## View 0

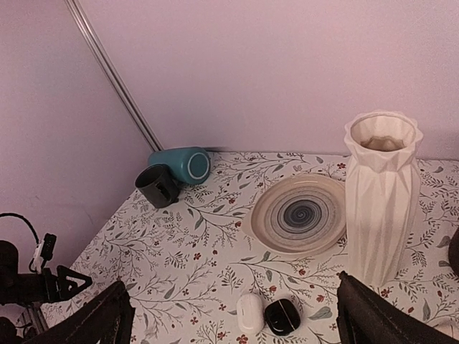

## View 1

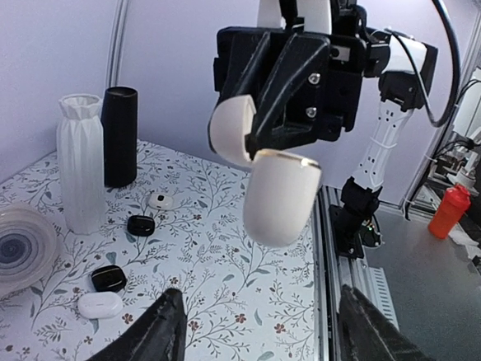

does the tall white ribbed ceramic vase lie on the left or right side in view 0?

right

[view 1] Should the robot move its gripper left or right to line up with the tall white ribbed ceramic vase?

left

